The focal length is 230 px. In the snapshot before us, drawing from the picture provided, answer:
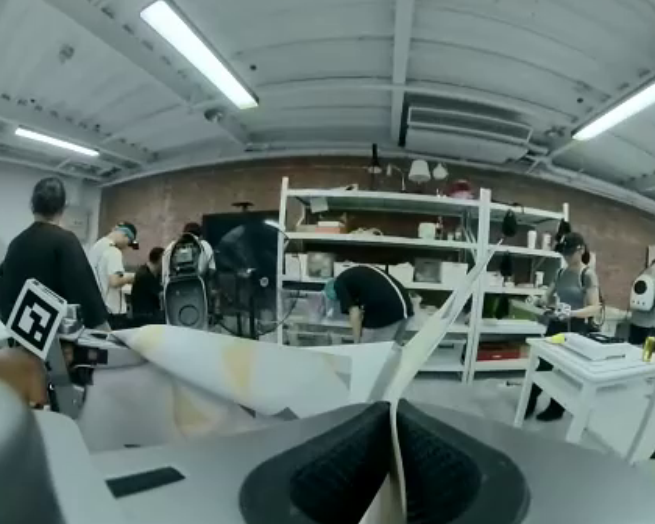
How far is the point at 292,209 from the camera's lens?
3.02m

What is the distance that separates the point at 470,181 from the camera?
252.7 centimetres

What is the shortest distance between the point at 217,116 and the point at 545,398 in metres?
4.04

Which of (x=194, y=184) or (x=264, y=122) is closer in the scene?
(x=264, y=122)

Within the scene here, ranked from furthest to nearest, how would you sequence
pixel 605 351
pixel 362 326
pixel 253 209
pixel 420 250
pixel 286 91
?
pixel 253 209 > pixel 420 250 > pixel 286 91 > pixel 362 326 > pixel 605 351

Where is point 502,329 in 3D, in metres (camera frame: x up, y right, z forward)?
(-0.683, 1.761, 1.895)

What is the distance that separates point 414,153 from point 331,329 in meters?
2.26

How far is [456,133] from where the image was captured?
2041 mm

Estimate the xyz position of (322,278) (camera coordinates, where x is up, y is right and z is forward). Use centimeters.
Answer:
(-15.7, -5.6, 231.6)

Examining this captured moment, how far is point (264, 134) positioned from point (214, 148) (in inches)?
31.19

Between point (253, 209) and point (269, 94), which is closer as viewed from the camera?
point (269, 94)

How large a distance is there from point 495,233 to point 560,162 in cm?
152.9

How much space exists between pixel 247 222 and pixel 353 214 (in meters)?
1.24

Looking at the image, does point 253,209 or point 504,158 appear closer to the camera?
point 504,158

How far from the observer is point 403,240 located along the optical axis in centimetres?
214.0

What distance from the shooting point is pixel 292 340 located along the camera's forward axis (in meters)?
2.41

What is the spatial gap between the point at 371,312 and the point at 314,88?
78.71 inches

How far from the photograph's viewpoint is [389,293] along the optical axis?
152.0cm

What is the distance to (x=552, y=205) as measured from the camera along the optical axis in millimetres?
2217

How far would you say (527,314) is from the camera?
1.96 meters

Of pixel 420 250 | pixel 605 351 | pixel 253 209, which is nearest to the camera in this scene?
pixel 605 351

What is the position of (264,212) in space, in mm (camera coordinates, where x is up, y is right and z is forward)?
(556, -724, 2744)

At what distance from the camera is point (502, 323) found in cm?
197.1
